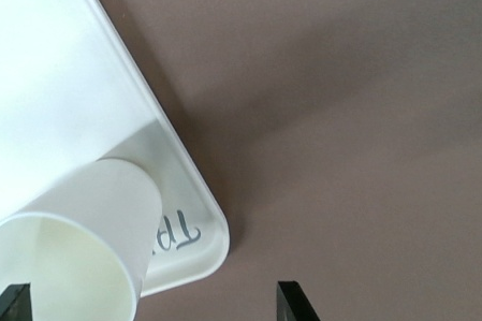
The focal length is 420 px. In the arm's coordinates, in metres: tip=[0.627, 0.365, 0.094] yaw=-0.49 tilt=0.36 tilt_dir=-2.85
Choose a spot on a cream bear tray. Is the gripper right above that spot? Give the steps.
Cream bear tray: at (11, 85)
Spot straight below the gripper: (200, 188)
Gap right in the picture ≈ -0.118 m
Gap up in the picture ≈ 0.055 m
Picture right, in the arm's axes = (cos(yaw), sin(yaw)) = (cos(-0.49), sin(-0.49)) = (0.882, -0.471)
Picture up, in the arm's axes = (-sin(yaw), cos(yaw)) = (0.471, 0.882)
Move = gap right · picture right + gap up · picture up = -0.118 · (0.882, -0.471) + 0.055 · (0.471, 0.882) = (-0.078, 0.104) m
New position = tip + move = (0.627, 0.365) + (-0.078, 0.104) = (0.549, 0.469) m
Length of the move = √((-0.078)² + 0.104²) = 0.130 m
Lined up (within 0.02 m)? 0.130 ≥ 0.02, so no
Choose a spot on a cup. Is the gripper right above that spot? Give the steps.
Cup: at (77, 243)
Spot straight below the gripper: (200, 188)
Gap right in the picture ≈ -0.061 m
Gap up in the picture ≈ -0.021 m
Picture right, in the arm's axes = (cos(yaw), sin(yaw)) = (cos(-0.49), sin(-0.49)) = (0.882, -0.471)
Picture up, in the arm's axes = (-sin(yaw), cos(yaw)) = (0.471, 0.882)
Move = gap right · picture right + gap up · picture up = -0.061 · (0.882, -0.471) + (-0.021) · (0.471, 0.882) = (-0.064, 0.010) m
New position = tip + move = (0.627, 0.365) + (-0.064, 0.010) = (0.563, 0.375) m
Length of the move = √((-0.064)² + 0.010²) = 0.065 m
Lined up (within 0.02 m)? 0.065 ≥ 0.02, so no
